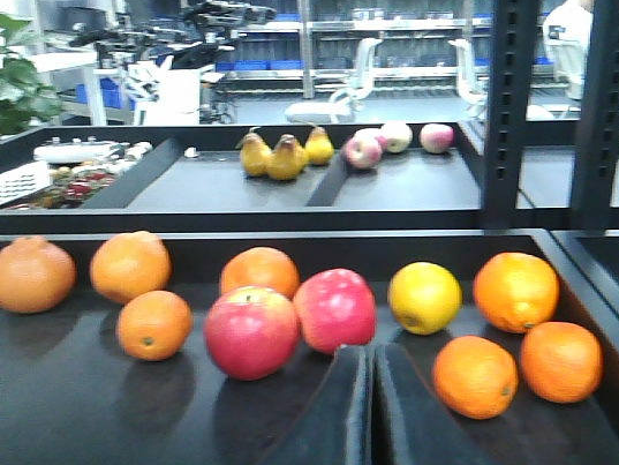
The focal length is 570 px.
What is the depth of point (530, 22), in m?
0.724
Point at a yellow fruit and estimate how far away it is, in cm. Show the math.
Position in the image: (423, 292)
Opposite edges: (409, 264), (441, 328)
Span in pixels = sqrt((441 - 409)**2 + (328 - 264)**2) = 72 px
Physical span ~ 8.2 cm
Depth = focal length * physical span / span in pixels = 570 * 8.2 / 72 = 64.9 cm
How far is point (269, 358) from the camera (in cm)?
57.4
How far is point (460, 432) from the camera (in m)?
0.083
